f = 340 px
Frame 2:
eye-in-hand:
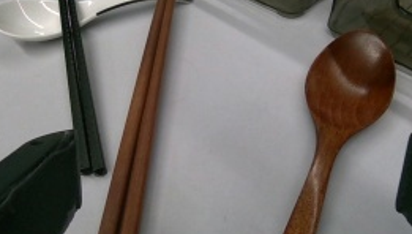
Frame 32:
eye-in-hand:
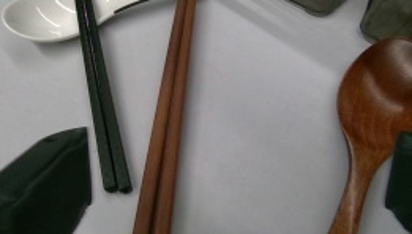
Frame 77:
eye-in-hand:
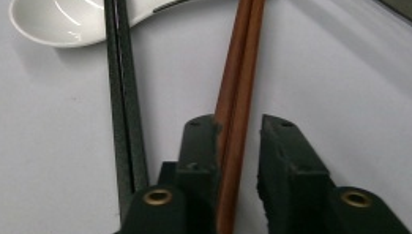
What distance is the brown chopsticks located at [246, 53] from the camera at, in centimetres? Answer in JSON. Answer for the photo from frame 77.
{"result_cm": 15.0}
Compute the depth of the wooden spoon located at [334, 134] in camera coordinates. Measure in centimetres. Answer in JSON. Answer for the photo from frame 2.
{"result_cm": 15.4}
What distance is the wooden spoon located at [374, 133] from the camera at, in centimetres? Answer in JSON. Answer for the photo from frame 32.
{"result_cm": 15.3}
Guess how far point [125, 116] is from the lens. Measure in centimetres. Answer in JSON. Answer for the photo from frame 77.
{"result_cm": 14.4}
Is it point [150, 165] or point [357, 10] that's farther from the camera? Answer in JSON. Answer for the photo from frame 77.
{"result": "point [357, 10]"}
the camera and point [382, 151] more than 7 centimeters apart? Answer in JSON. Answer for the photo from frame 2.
{"result": true}
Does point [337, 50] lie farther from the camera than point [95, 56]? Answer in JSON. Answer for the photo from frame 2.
{"result": false}
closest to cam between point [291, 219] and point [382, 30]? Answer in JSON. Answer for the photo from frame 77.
{"result": "point [291, 219]"}
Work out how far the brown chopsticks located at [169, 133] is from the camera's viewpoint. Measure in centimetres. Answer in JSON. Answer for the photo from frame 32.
{"result_cm": 16.7}
